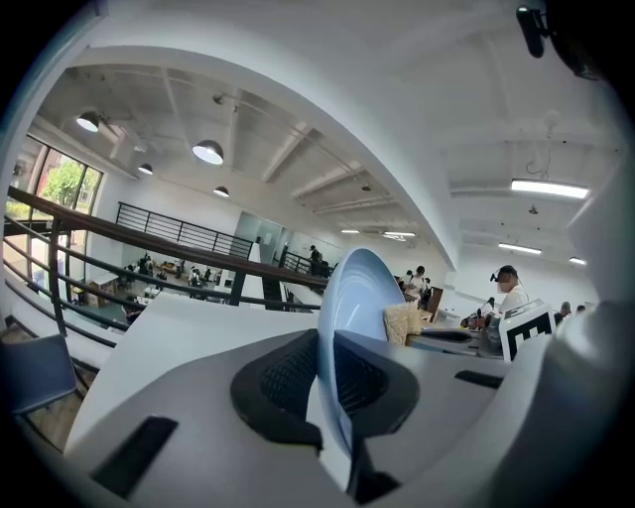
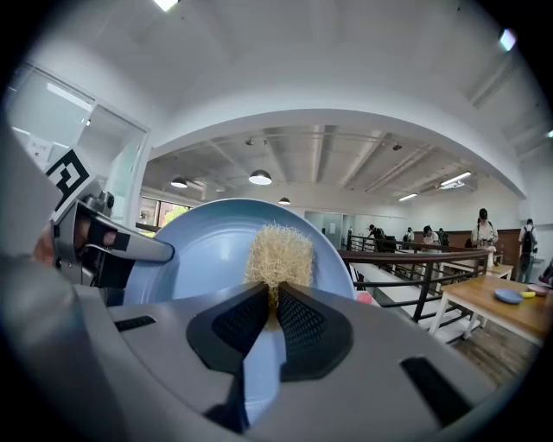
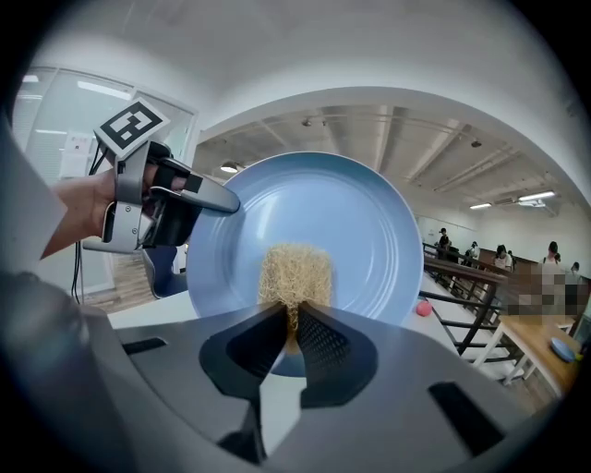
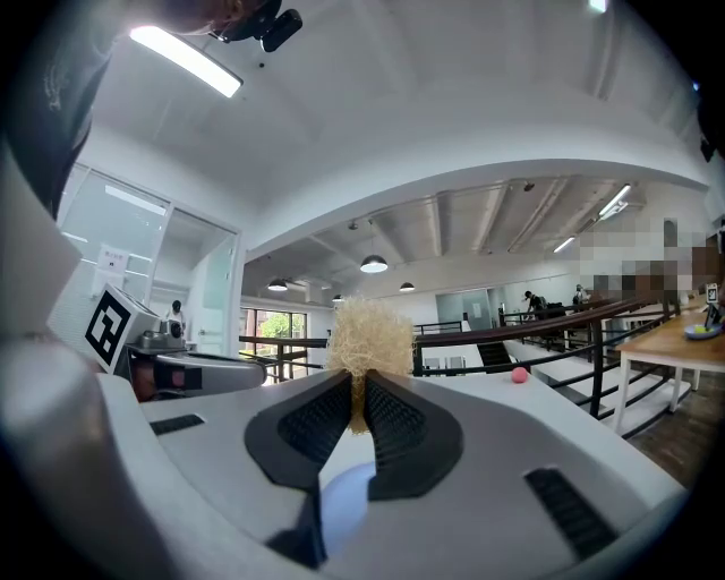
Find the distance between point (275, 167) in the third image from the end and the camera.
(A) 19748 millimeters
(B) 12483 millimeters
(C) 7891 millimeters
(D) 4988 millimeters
D
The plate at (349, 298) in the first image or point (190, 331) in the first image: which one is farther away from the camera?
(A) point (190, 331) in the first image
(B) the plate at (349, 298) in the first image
A
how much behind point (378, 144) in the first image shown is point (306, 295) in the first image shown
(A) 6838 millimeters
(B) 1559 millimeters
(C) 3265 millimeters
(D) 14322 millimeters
C
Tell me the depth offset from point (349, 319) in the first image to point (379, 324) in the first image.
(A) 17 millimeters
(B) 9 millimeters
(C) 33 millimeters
C
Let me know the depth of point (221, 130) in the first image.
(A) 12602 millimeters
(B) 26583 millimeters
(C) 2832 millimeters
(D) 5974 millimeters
C
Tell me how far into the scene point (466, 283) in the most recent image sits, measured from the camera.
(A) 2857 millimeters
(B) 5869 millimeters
B
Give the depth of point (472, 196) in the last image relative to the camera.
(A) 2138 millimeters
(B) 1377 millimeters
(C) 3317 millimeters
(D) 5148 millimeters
C
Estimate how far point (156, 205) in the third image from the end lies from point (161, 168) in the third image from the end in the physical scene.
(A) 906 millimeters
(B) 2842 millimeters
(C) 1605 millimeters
C
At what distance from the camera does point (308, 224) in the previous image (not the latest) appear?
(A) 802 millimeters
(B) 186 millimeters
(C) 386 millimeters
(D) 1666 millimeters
B
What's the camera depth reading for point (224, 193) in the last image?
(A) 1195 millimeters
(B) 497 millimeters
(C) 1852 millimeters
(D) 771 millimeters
C
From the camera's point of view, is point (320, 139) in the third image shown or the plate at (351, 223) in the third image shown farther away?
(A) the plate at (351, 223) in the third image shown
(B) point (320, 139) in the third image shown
B
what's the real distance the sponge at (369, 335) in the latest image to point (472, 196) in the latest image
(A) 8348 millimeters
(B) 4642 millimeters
B
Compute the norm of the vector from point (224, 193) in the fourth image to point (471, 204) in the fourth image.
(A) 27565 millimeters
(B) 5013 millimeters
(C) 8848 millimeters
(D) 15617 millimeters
B
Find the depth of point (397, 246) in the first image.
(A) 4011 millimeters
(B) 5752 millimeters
B
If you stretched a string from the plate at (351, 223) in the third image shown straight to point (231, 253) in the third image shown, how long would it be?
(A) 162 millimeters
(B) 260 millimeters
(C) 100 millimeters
A
